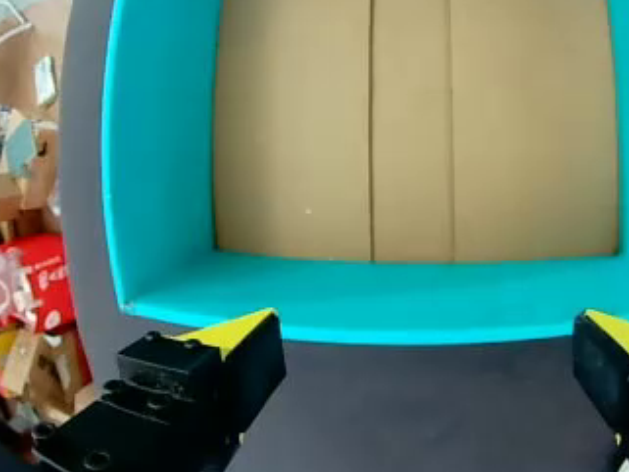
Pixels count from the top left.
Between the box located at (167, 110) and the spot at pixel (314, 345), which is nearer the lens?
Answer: The box located at (167, 110)
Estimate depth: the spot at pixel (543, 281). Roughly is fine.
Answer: About 252 mm
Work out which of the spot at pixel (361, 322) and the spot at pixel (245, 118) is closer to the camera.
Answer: The spot at pixel (361, 322)
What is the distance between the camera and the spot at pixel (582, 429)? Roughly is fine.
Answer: About 328 mm
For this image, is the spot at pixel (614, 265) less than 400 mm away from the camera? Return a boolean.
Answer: True
